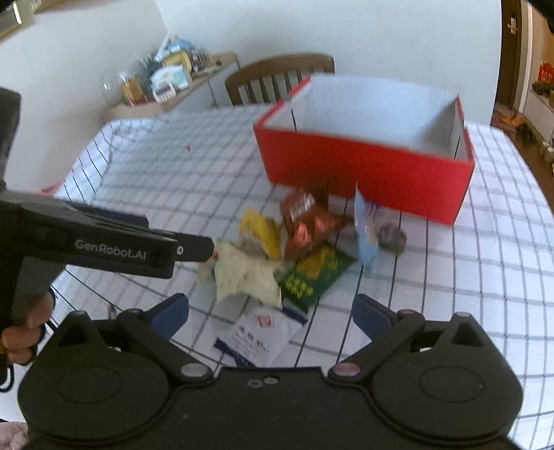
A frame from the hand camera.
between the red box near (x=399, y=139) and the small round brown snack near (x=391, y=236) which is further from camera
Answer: the red box
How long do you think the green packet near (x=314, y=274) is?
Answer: 8.0 cm
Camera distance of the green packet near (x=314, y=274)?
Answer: 27.7 cm
